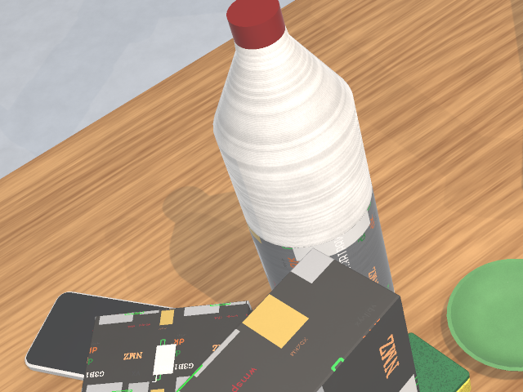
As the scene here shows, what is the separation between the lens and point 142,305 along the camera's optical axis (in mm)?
788

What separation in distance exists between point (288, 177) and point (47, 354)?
330 millimetres

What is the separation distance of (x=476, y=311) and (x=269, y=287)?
0.561 ft

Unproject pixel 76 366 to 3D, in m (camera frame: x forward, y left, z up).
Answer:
(0.761, 0.150, -0.139)

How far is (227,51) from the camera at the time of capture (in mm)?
1007

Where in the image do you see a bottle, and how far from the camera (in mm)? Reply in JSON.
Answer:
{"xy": [295, 151], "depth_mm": 539}

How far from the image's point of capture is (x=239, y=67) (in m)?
0.53

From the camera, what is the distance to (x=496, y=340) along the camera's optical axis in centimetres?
69.4

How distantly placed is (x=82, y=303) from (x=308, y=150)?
34.2 cm

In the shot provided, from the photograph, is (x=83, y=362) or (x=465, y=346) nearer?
(x=465, y=346)

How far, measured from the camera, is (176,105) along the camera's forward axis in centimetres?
96.5

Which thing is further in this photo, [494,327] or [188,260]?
[188,260]

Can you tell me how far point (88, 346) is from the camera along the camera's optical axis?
2.533 ft

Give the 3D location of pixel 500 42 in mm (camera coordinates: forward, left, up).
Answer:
(917, -234, 151)

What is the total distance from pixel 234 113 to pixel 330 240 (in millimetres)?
110

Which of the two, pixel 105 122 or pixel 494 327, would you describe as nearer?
pixel 494 327

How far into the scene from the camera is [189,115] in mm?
950

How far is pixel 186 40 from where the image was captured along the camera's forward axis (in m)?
2.42
